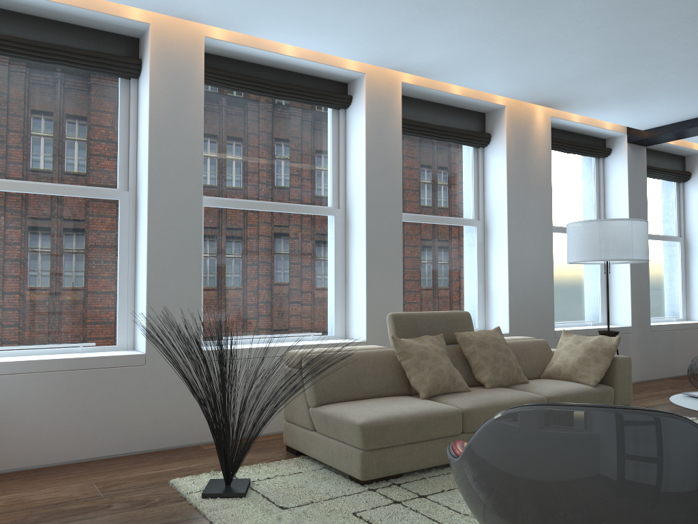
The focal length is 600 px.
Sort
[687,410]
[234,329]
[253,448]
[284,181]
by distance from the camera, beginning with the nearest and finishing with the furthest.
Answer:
[253,448]
[234,329]
[284,181]
[687,410]

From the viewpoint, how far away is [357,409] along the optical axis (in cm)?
366

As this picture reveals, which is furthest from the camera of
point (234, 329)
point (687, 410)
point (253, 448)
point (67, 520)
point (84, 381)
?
point (687, 410)

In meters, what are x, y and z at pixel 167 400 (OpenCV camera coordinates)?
(-1.28, 0.97, 4.24)

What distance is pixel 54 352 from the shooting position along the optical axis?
417cm

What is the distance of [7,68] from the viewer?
413cm

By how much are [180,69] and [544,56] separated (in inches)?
112

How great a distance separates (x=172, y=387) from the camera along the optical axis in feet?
14.0

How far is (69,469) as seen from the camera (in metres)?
3.77

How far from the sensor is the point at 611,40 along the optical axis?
4.58 meters

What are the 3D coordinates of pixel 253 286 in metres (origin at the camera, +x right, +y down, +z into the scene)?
(-0.79, 0.20, 4.99)

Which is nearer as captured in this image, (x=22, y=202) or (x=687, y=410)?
(x=22, y=202)

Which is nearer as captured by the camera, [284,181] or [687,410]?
[284,181]

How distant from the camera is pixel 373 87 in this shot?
5.32 m

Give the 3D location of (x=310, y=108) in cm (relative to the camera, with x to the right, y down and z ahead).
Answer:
(-34, -137, 540)

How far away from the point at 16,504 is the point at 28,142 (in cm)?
237

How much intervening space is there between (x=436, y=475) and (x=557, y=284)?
13.4 feet

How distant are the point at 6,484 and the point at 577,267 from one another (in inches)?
243

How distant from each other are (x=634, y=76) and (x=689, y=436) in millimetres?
4759

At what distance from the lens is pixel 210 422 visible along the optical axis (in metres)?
3.27

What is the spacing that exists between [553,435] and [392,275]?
153 inches

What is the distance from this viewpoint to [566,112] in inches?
265

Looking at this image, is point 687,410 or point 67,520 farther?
point 687,410
